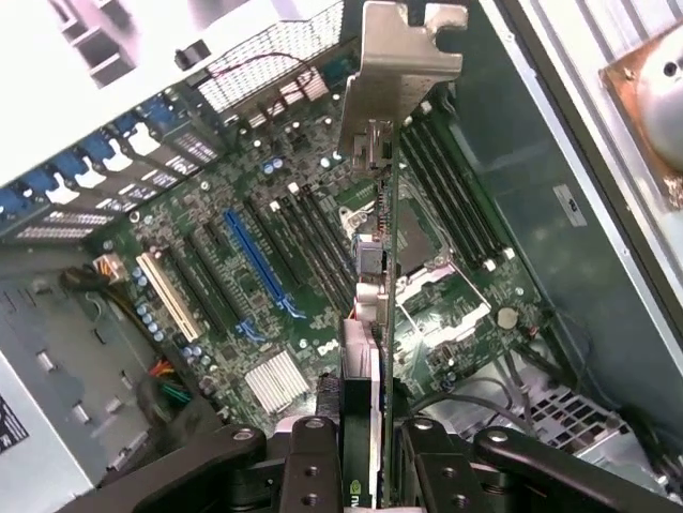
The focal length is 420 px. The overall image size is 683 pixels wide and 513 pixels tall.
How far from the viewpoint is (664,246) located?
16.38 inches

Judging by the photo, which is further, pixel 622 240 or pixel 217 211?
pixel 217 211

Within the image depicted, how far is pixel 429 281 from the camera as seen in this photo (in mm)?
372

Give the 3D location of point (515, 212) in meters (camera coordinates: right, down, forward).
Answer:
(0.146, -0.037, 0.353)

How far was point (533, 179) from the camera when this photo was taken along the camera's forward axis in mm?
293

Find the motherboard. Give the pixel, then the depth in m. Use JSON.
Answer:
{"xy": [267, 245], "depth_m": 0.373}

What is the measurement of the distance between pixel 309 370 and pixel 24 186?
0.833 ft

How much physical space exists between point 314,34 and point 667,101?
1.075 ft

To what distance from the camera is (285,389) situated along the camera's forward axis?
37.5 cm

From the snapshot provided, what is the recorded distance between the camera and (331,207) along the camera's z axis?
0.376 meters

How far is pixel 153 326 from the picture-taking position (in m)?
0.365

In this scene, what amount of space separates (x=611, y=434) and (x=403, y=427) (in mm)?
303

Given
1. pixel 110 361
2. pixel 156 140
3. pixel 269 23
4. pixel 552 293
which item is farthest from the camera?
pixel 552 293

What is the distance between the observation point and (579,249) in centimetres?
28.3

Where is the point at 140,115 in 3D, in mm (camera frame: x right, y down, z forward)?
(-122, -86, 254)

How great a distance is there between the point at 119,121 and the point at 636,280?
317mm

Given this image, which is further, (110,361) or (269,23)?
(110,361)

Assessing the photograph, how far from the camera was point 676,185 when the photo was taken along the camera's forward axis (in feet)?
1.347
